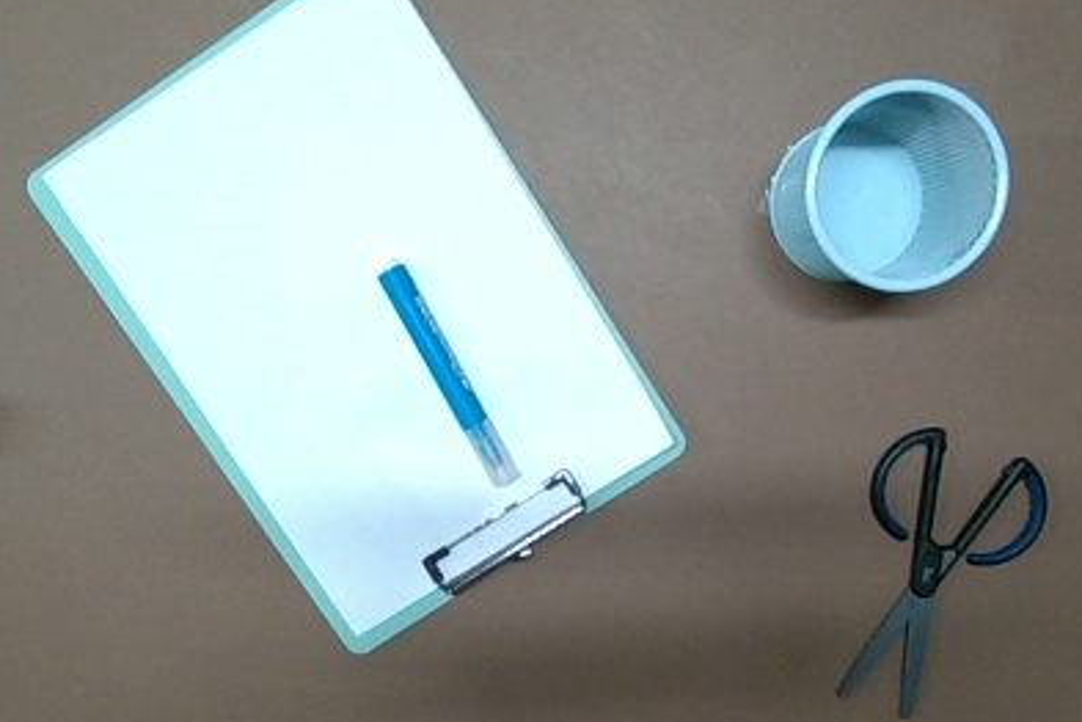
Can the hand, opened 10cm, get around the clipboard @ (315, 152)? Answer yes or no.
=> No.
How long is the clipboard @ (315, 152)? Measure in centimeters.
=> Approx. 31.0cm.
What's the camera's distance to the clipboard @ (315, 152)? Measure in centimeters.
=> Approx. 55.4cm.
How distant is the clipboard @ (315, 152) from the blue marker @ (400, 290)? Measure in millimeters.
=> Approx. 85mm.
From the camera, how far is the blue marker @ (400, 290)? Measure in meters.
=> Approx. 0.552m.
